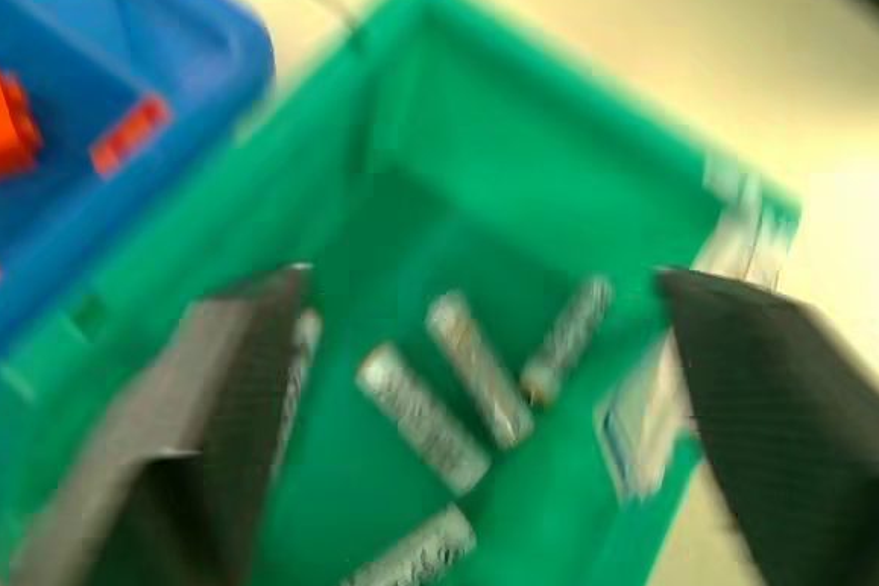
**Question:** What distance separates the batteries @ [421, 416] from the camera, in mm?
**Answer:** 195

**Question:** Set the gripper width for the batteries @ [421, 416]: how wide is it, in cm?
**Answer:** 1.7

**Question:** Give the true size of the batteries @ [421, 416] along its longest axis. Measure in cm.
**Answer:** 5.3

